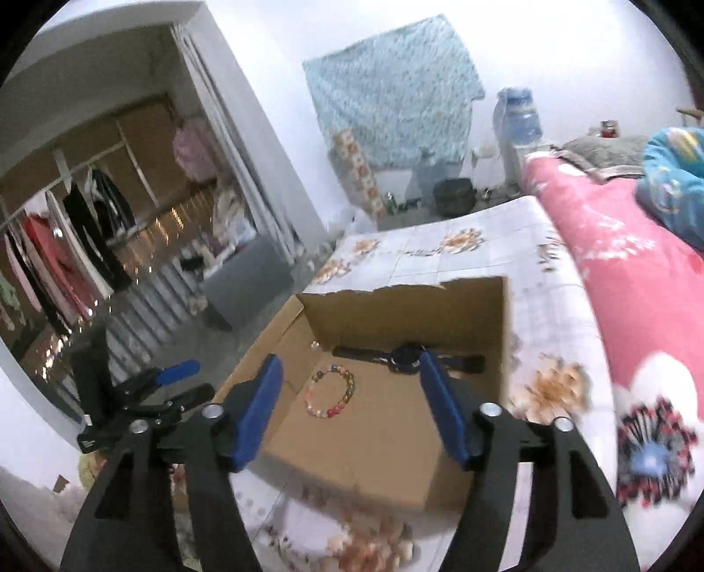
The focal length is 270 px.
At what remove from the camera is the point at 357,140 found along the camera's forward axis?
1938 mm

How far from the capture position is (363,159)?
6.256ft

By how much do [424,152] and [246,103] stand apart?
1.352 meters

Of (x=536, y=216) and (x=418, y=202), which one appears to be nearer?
(x=536, y=216)

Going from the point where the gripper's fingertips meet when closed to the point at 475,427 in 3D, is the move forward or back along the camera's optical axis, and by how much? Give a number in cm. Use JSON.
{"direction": "back", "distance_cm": 5.8}

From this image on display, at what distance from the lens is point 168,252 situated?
87.65 inches

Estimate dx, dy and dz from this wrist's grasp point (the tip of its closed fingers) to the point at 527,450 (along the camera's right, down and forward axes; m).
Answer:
(0.055, 0.014, -0.069)

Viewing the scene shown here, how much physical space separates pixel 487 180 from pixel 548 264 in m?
1.775

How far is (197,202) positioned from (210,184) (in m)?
0.242

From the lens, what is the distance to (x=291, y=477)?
289 mm

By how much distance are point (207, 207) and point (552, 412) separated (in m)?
3.089

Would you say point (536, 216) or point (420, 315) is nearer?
point (420, 315)

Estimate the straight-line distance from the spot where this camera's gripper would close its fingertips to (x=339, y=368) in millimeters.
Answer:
299

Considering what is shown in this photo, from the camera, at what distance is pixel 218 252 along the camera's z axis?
1714mm

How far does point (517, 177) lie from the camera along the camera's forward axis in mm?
1585

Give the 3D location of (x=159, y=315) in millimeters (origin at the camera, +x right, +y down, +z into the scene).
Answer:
(-1813, 226, 2116)

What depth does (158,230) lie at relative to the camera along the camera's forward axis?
2.127m

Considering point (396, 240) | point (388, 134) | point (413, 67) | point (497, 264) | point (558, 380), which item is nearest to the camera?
point (558, 380)

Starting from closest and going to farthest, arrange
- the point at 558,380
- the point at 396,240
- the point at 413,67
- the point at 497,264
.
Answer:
1. the point at 558,380
2. the point at 497,264
3. the point at 396,240
4. the point at 413,67

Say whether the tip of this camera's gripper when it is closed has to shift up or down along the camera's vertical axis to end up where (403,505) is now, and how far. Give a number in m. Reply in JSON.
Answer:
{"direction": "down", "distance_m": 0.187}

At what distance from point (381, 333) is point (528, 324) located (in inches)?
8.47

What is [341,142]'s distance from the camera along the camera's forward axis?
1822 millimetres

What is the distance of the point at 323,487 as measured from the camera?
0.264 metres

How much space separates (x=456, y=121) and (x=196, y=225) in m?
2.592

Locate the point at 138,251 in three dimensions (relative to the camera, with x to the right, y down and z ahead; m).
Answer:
(-1.978, -0.381, 1.962)

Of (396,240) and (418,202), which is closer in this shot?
(396,240)

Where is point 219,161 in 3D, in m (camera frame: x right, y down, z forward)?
(-1.193, -1.198, 2.087)
